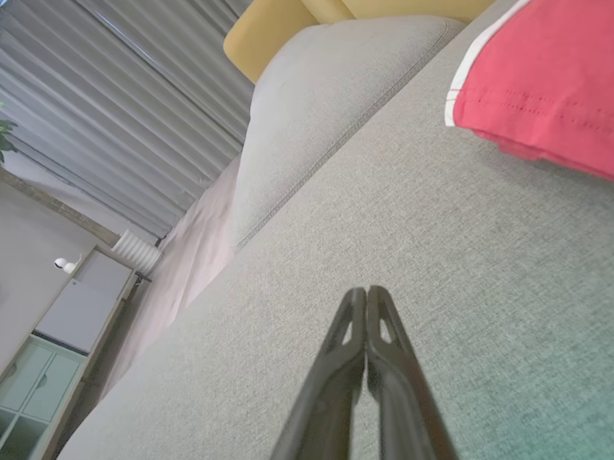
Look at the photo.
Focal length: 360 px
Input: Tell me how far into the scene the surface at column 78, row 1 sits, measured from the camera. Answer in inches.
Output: 125.2 inches.
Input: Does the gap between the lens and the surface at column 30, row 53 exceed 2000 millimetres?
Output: Yes.
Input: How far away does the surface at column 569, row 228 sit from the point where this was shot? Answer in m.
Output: 0.130 metres.
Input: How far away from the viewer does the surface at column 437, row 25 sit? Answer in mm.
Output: 556 millimetres.
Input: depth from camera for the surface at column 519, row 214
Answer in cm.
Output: 15.2 centimetres.
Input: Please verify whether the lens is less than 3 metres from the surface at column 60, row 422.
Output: Yes.
